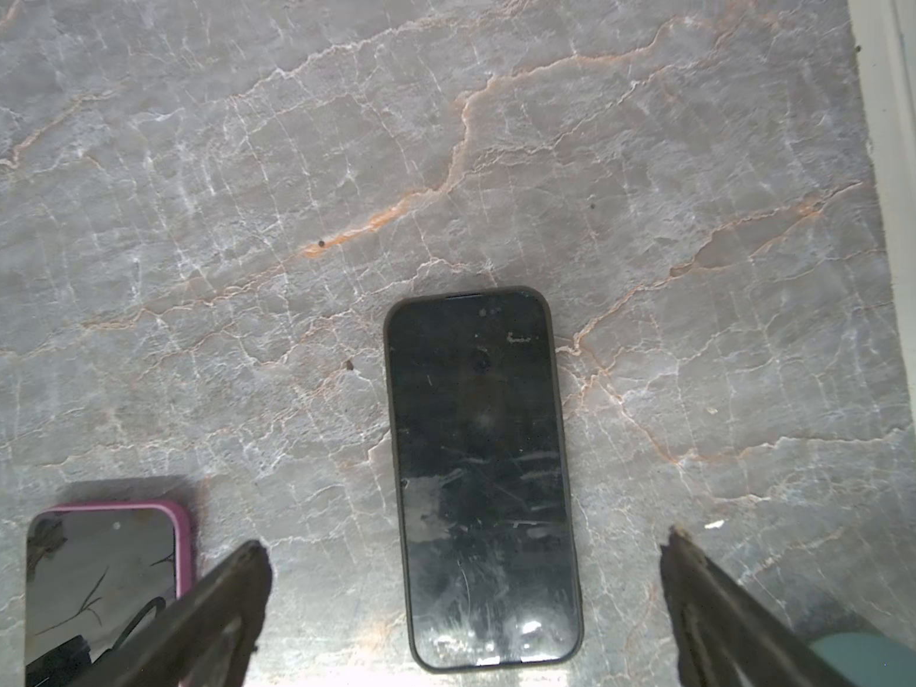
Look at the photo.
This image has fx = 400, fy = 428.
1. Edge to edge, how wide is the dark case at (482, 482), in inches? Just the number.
2.9
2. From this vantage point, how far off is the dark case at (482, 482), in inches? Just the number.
6.8
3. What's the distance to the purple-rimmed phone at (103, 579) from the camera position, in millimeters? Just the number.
173
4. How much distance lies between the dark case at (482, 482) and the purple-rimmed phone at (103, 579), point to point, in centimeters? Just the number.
17.0
